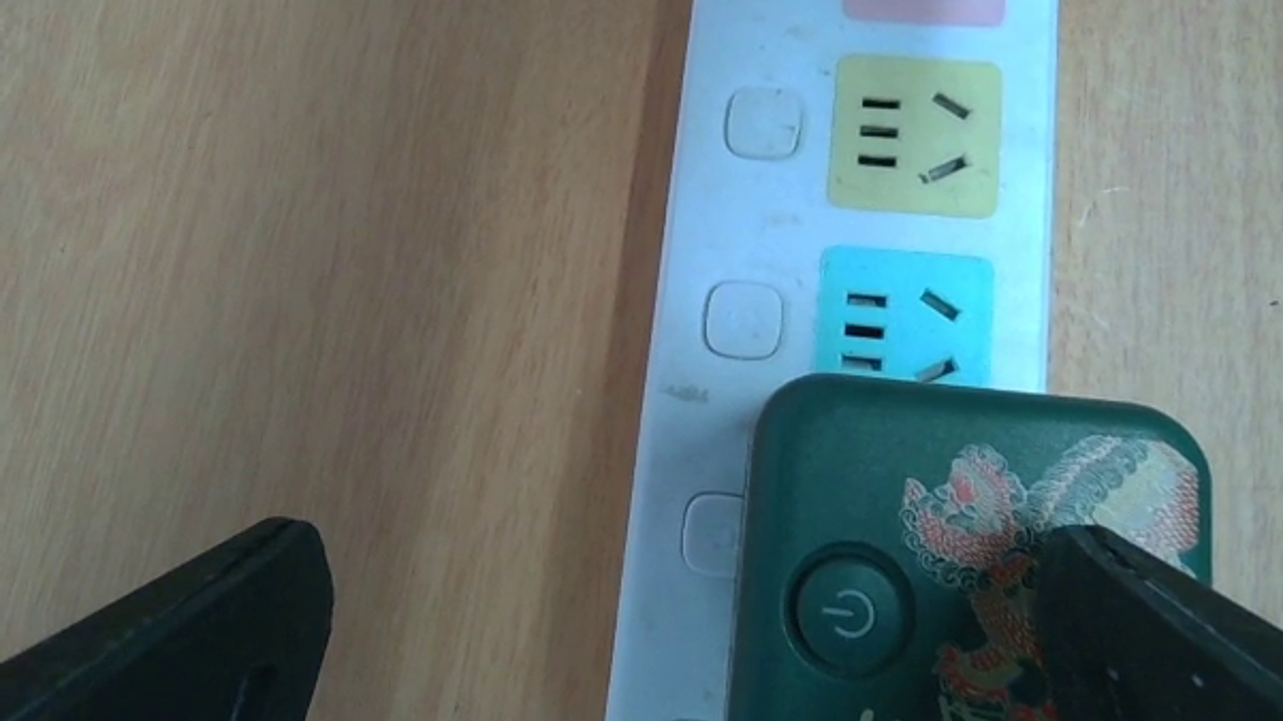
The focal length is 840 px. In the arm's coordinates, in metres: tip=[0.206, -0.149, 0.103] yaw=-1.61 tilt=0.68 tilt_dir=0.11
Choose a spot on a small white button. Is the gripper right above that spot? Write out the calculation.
Small white button: pixel (741, 327)
Spot straight below the gripper: (722, 525)
Gap right in the image ~ 0.004 m
Gap up in the image ~ 0.038 m
Image right, in the arm's axes = (cos(yaw), sin(yaw)) = (cos(-1.61), sin(-1.61)) = (-0.039, -0.999)
Image up, in the arm's axes = (-sin(yaw), cos(yaw)) = (0.999, -0.039)
Move = gap right * image right + gap up * image up = 0.004 * (-0.039, -0.999) + 0.038 * (0.999, -0.039) = (0.038, -0.005) m
Target = tip + move = (0.206, -0.149) + (0.038, -0.005) = (0.244, -0.154) m
Length of the move = sqrt(0.038**2 + (-0.005)**2) = 0.038 m
Lined up (within 0.02 m)? 0.038 >= 0.02, so no
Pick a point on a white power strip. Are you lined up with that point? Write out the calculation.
White power strip: pixel (756, 220)
Spot straight below the gripper: (722, 525)
Gap right in the image ~ 0.007 m
Gap up in the image ~ 0.059 m
Image right, in the arm's axes = (cos(yaw), sin(yaw)) = (cos(-1.61), sin(-1.61)) = (-0.039, -0.999)
Image up, in the arm's axes = (-sin(yaw), cos(yaw)) = (0.999, -0.039)
Move = gap right * image right + gap up * image up = 0.007 * (-0.039, -0.999) + 0.059 * (0.999, -0.039) = (0.059, -0.009) m
Target = tip + move = (0.206, -0.149) + (0.059, -0.009) = (0.265, -0.158) m
Length of the move = sqrt(0.059**2 + (-0.009)**2) = 0.060 m
Lined up (within 0.02 m)? 0.060 >= 0.02, so no
